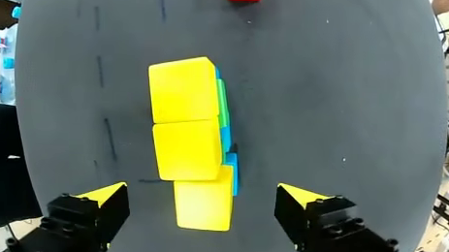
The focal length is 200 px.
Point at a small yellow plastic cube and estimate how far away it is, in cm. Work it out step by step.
Position in the image: (187, 146)
Edges: (184, 122), (192, 179)
Size in pixels = sqrt((192 - 184)^2 + (179 - 122)^2) = 58 px
Physical size ≈ 2.9 cm
Distance = focal length * physical size / size in pixels = 200 * 2.9 / 58 = 10.0 cm
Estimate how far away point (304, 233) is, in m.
0.07
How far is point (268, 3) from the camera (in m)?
0.17
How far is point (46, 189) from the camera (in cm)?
24.5
